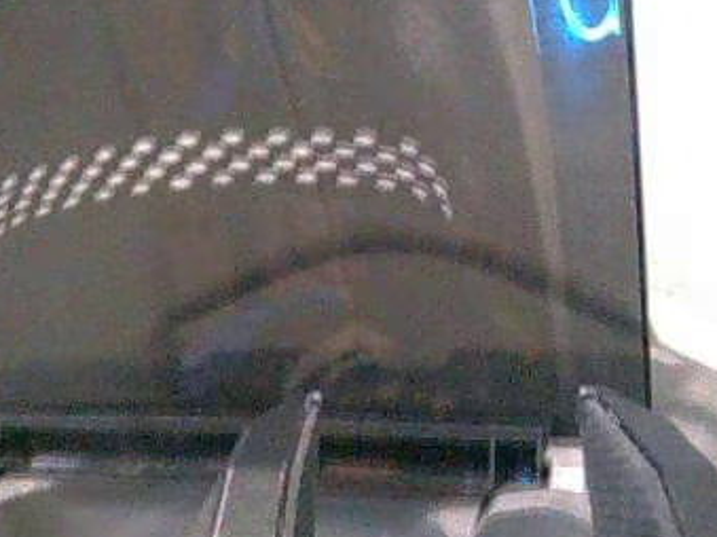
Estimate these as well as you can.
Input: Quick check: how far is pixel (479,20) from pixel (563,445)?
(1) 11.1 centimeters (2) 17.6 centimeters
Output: 2
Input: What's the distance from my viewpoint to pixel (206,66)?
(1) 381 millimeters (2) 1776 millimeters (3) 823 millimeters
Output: 1
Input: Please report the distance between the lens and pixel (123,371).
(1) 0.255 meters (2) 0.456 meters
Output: 2
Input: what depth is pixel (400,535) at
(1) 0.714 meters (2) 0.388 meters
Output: 2
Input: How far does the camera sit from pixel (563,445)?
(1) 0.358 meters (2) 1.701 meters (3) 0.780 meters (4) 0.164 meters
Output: 1
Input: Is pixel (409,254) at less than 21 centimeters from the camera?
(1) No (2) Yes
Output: 1
